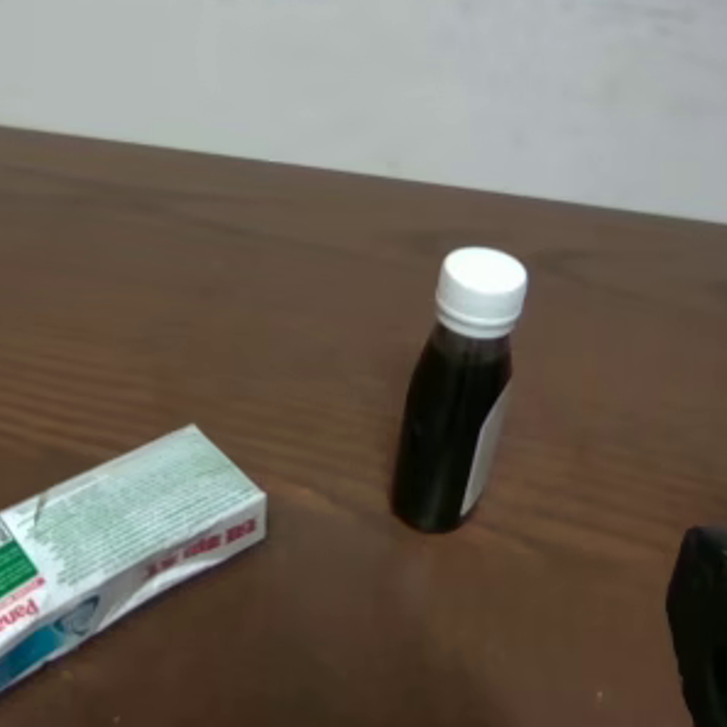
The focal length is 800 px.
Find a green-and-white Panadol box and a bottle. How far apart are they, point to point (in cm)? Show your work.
Green-and-white Panadol box: at (42, 571), depth ≈ 25.6 cm
Bottle: at (456, 400), depth ≈ 28.7 cm
Offset in the image plane ≈ 15.0 cm
Depth offset = 28.7 - 25.6 = 3.1 cm
Distance = sqrt(offset in the image plane^2 + depth offset^2) = sqrt(15.0^2 + 3.1^2) = 15.3 cm
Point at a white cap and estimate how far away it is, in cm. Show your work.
Position in the image: (483, 275)
Opposite edges: (472, 337), (489, 251)
Span in the image = sqrt((489 - 472)^2 + (337 - 251)^2) = 88 px
True span ≈ 3.1 cm
Distance from the camera = focal length * true span / span in the image = 800 * 3.1 / 88 = 28.2 cm
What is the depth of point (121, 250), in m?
0.506
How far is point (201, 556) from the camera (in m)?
0.288
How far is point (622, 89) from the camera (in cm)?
54.1
